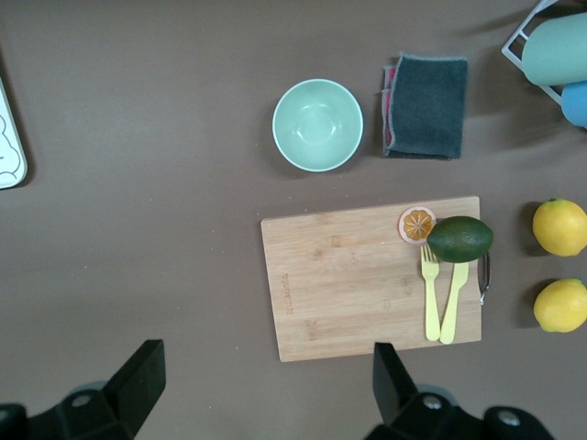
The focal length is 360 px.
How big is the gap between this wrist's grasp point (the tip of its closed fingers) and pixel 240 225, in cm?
40.0

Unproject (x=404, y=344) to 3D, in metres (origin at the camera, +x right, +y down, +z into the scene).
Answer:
(0.176, 0.199, 0.574)

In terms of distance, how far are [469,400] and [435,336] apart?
0.15 metres

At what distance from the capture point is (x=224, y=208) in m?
0.55

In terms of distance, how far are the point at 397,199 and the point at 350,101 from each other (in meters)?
0.17

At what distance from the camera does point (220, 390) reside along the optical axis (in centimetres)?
60.6

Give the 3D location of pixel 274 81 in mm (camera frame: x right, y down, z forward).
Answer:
(-31, -204, 513)

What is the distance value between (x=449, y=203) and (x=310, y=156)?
22.1 cm

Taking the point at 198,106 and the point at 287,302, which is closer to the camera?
the point at 198,106

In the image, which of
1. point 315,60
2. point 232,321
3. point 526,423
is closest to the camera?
point 526,423

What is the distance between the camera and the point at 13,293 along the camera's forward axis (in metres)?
0.58

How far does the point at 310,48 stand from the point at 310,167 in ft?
0.57

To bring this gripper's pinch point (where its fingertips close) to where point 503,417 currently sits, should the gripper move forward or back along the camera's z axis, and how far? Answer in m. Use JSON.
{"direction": "back", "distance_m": 0.069}

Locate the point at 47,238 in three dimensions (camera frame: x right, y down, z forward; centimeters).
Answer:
(-39.6, 2.8, 56.0)

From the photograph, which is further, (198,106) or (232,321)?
(232,321)

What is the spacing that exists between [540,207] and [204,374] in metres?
0.59

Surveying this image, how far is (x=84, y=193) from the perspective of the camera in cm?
54.6

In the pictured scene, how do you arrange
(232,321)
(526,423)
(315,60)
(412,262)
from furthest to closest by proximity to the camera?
(232,321)
(412,262)
(315,60)
(526,423)

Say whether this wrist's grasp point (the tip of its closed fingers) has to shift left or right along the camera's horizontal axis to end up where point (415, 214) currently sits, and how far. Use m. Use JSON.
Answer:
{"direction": "right", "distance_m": 0.188}

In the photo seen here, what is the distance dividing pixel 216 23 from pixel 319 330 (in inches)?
19.15

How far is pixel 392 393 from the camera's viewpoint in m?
0.12

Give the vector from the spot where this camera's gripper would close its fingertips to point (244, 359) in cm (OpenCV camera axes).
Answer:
(-7.5, 17.3, 43.0)

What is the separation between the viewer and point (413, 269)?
54.8 centimetres

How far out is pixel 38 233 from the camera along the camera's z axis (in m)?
0.56

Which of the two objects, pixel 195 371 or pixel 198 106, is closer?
pixel 198 106

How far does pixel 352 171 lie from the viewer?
1.757 feet

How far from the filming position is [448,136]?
1.657 ft
